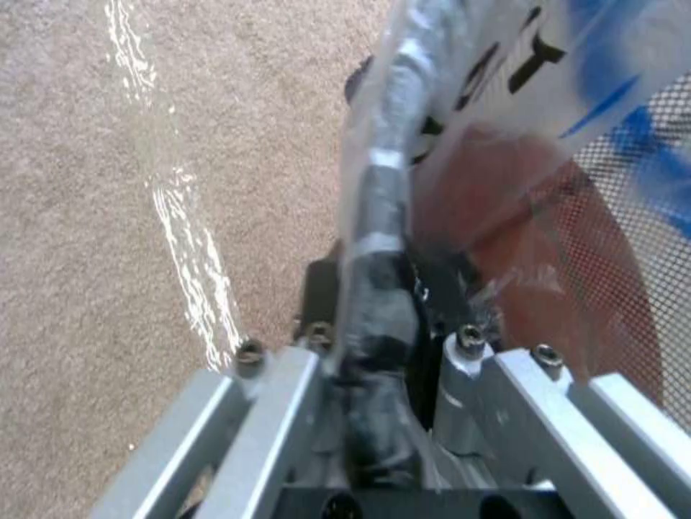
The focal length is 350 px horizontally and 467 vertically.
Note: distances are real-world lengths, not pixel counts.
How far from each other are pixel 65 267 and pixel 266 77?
21.6 cm

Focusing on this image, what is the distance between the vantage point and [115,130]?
312 mm

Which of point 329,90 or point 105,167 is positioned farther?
point 329,90

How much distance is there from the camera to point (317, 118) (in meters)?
0.35

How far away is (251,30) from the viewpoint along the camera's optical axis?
354 millimetres

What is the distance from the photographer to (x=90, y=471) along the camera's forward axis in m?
0.27

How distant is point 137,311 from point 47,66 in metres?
0.18

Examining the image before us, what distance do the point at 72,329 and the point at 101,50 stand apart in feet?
0.62

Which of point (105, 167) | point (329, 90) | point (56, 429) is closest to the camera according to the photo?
point (56, 429)

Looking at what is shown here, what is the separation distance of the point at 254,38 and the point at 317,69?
0.07 metres

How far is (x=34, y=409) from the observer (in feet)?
0.88

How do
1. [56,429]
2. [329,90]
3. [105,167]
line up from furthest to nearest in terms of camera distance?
[329,90]
[105,167]
[56,429]

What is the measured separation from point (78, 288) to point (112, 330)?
38 millimetres

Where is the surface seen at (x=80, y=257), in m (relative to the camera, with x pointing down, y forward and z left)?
(0.001, 0.289, 0.219)

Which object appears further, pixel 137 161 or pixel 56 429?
pixel 137 161

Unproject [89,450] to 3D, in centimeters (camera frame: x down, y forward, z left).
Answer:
(11.3, 27.1, 19.9)

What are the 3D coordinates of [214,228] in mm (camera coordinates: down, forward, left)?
(-19, 317, 118)

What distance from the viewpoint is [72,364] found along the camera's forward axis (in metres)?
0.28

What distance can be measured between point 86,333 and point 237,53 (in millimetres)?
231

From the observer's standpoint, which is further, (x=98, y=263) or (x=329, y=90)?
(x=329, y=90)

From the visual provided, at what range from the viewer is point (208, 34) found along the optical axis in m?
0.34

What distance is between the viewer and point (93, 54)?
31.9cm

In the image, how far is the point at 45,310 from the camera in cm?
27.8
